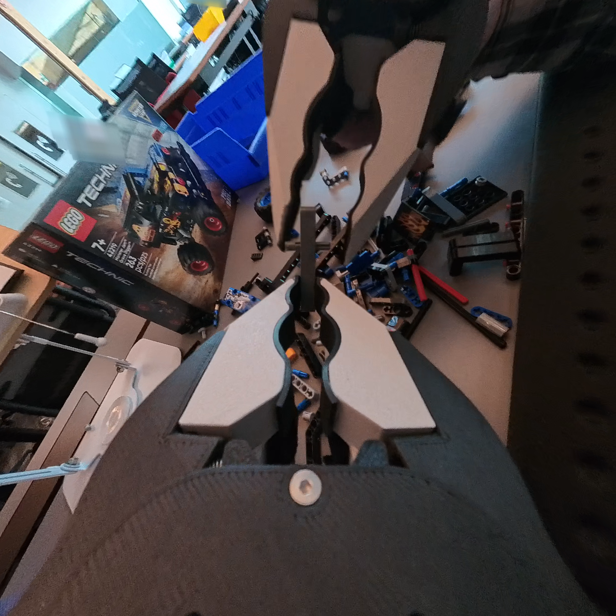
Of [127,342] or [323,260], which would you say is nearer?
[323,260]

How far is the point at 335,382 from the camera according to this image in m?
0.075

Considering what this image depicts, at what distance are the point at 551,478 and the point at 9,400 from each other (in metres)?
1.647

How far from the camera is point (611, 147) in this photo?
0.154m

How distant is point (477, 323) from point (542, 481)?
3.36 inches

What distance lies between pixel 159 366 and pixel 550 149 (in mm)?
458

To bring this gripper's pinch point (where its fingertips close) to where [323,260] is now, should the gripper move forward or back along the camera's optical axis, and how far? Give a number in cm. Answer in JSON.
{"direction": "forward", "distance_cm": 10.8}

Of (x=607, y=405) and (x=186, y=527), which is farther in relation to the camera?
(x=607, y=405)

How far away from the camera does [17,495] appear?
17.36 inches

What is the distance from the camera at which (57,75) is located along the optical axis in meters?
4.664

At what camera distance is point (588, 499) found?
101 mm

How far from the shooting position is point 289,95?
124 millimetres

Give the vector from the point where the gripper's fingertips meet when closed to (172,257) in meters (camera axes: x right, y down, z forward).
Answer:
(-0.164, -0.045, 0.160)

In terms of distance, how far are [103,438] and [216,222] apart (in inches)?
13.26

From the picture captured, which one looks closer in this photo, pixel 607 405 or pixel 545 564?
pixel 545 564

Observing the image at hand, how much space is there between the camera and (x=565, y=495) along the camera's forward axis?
0.105m

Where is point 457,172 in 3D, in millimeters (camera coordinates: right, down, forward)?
(135, -122, 233)

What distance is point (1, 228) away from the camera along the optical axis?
271mm

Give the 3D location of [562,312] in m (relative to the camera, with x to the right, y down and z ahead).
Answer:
(0.130, 0.002, 0.132)

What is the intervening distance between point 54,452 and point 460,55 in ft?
2.239

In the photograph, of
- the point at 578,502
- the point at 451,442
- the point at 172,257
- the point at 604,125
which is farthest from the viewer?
the point at 172,257

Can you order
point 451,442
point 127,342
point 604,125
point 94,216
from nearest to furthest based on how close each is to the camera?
point 451,442
point 604,125
point 94,216
point 127,342

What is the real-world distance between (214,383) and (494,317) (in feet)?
0.564

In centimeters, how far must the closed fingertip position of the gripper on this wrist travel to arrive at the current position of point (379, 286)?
9.3

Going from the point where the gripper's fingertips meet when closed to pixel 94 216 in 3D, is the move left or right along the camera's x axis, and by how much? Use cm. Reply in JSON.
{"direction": "left", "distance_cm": 20.6}

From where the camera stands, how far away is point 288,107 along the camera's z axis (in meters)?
0.125

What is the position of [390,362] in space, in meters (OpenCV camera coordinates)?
(0.026, 0.017, 0.082)
